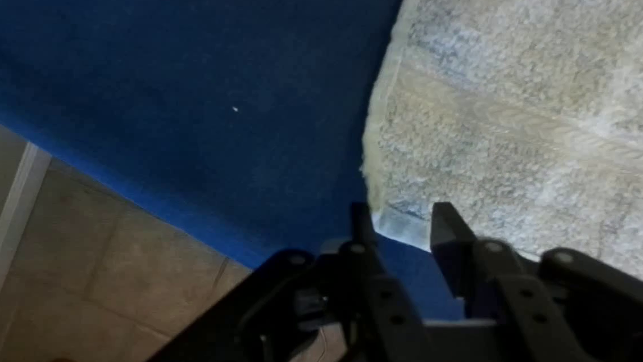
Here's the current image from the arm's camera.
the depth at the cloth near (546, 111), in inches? 6.9 in
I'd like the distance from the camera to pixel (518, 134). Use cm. 17.6 cm
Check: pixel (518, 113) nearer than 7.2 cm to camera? no
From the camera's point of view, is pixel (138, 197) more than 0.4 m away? no
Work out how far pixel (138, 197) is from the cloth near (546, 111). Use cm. 17.6 cm
